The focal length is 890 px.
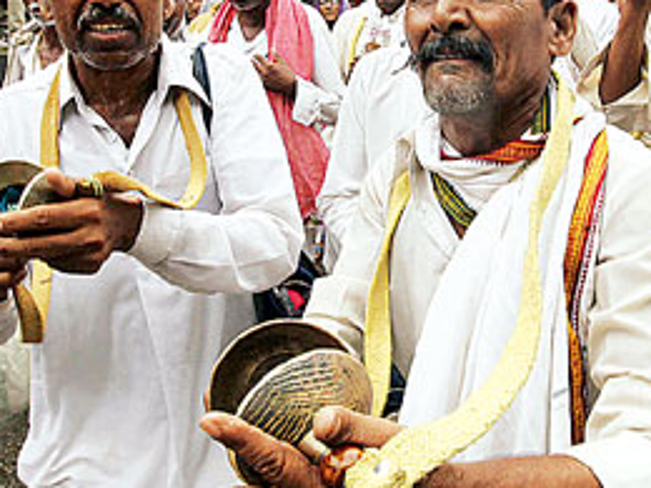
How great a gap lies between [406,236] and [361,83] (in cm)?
210

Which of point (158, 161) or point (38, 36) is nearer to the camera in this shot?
point (158, 161)

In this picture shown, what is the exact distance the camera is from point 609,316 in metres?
1.48

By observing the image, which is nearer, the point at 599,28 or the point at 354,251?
the point at 354,251

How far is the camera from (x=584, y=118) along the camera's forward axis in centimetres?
171

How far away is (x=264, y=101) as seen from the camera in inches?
103

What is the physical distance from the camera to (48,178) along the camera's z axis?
180cm

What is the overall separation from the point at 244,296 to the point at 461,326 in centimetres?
107

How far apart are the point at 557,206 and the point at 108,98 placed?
142 centimetres

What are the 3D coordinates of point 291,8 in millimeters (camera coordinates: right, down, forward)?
(-174, -1360, 5254)

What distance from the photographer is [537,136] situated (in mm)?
1722

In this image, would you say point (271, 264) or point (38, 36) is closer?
point (271, 264)

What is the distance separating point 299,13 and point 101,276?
3.24 m

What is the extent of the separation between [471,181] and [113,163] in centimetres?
108

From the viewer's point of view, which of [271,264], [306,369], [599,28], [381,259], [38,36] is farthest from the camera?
[38,36]

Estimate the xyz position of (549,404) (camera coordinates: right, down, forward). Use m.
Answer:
(0.38, 0.27, 1.48)

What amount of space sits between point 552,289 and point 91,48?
1.42m

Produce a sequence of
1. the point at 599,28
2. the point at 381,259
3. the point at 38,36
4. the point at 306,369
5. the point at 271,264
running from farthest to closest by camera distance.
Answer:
the point at 38,36 > the point at 599,28 > the point at 271,264 > the point at 381,259 > the point at 306,369

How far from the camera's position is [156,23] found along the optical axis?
8.03 ft

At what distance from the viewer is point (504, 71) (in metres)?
1.70

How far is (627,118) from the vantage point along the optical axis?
2976mm

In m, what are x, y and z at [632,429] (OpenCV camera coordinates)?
(0.49, 0.29, 1.36)

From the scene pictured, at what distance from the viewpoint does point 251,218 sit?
2.26 meters
